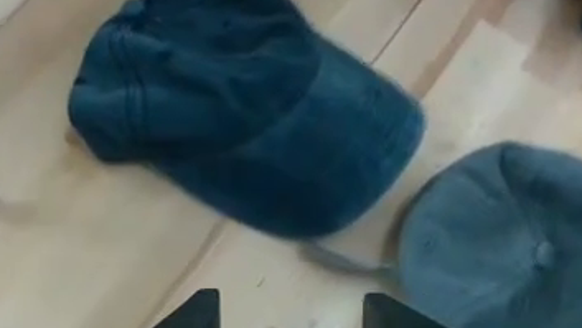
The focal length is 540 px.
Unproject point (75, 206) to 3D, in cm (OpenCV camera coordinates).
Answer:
(-13.7, 2.7, 32.7)

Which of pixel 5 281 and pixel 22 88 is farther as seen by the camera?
pixel 22 88

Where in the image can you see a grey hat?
(564, 276)

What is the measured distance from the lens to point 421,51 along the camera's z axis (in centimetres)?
41.2

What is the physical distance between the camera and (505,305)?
305 mm

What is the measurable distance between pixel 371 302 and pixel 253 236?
0.239 meters

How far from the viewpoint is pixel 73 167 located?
13.28 inches

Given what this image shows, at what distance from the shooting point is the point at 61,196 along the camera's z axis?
0.328m

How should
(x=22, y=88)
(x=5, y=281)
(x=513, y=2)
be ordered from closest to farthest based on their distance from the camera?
1. (x=5, y=281)
2. (x=22, y=88)
3. (x=513, y=2)

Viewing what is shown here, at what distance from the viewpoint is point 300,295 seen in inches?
12.75

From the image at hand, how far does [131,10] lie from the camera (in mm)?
369

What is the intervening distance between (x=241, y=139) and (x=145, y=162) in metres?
0.072

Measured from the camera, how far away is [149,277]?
31.5cm

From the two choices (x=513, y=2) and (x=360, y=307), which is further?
(x=513, y=2)

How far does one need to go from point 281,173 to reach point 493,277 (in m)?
0.138

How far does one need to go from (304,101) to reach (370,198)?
69 millimetres

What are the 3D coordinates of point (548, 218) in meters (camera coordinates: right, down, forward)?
(0.158, 0.034, 0.340)

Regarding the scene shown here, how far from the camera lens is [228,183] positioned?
0.326 m
